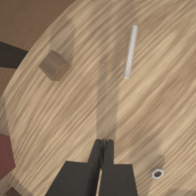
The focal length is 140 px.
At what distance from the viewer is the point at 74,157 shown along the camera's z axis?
135mm

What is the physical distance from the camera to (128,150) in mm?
126

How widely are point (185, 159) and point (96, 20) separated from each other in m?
0.17

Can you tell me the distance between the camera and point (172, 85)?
0.378 ft

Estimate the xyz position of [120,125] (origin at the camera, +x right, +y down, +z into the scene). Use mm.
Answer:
(21, 26, 125)

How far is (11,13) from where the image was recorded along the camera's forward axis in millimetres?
1064

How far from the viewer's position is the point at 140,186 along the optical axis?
12.8cm

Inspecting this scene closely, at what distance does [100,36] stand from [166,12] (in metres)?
0.07

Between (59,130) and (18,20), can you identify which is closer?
(59,130)

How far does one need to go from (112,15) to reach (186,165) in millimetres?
181

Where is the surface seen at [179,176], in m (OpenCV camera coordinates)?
(0.092, 0.093, 0.121)

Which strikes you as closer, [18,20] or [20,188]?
[20,188]

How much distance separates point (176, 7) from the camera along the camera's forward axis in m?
0.11

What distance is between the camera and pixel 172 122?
0.12m

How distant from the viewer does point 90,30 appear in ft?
0.40

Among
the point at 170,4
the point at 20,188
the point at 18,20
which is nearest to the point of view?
the point at 170,4

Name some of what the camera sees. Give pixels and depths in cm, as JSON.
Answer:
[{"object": "nut", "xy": [158, 174], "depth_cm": 12.2}, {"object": "block", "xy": [54, 65], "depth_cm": 11.0}]

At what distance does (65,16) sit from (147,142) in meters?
0.15
